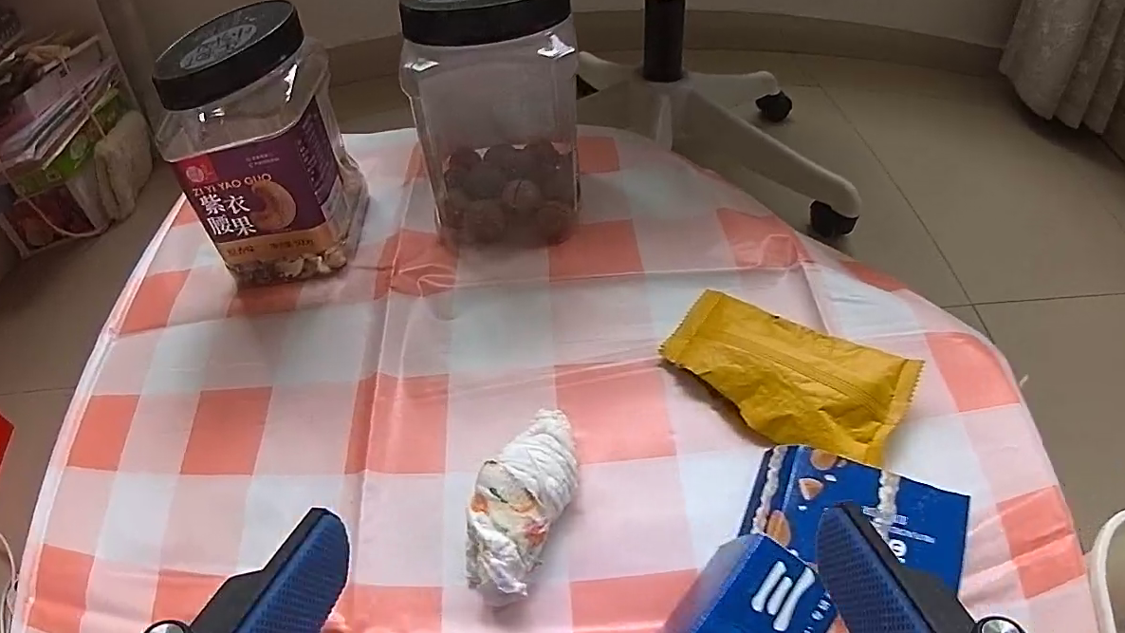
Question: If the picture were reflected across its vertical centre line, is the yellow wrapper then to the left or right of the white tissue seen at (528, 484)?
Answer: left

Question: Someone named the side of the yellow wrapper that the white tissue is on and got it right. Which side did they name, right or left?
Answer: left

